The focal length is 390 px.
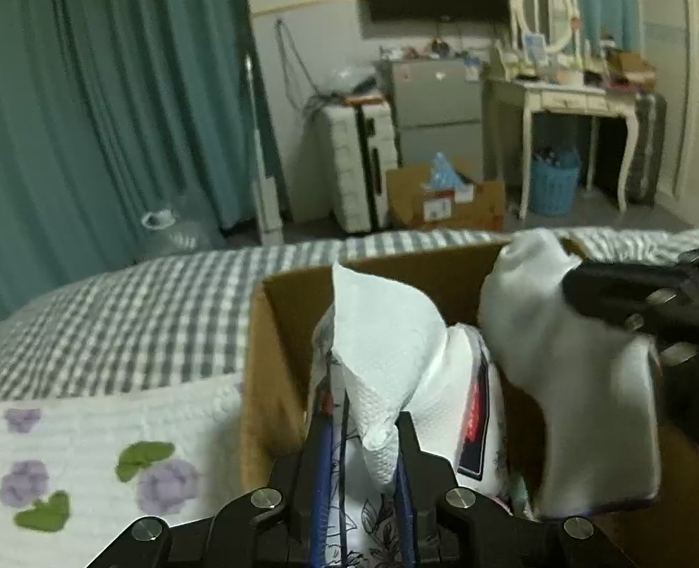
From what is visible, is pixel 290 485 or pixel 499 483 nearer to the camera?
pixel 290 485

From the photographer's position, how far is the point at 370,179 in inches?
63.81

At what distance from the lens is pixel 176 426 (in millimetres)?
249

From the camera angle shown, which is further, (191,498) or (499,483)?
(191,498)

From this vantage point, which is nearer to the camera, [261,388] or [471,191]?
[261,388]

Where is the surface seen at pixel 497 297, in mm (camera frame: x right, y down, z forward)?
(63, 5, 159)

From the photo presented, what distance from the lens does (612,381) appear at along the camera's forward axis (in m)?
0.114

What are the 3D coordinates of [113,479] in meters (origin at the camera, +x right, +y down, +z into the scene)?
(-0.166, 0.131, 0.210)

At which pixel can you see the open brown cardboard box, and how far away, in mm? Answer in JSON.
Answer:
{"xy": [273, 381], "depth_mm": 191}

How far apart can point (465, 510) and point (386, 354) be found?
55 millimetres

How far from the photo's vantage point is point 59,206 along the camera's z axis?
1.276 meters

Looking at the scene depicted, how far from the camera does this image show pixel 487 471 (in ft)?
0.405

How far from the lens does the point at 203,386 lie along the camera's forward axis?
275 mm

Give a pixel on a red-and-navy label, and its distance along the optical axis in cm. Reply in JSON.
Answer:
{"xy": [478, 421], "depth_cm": 13.0}

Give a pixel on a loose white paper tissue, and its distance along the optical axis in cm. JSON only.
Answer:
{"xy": [384, 356], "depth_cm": 11.4}

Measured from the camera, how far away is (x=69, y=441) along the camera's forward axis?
22.2cm

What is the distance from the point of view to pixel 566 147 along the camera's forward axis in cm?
188.7

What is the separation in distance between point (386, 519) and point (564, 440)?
0.084m

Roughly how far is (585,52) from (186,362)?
240.5cm

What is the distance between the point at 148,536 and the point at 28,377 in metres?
0.354
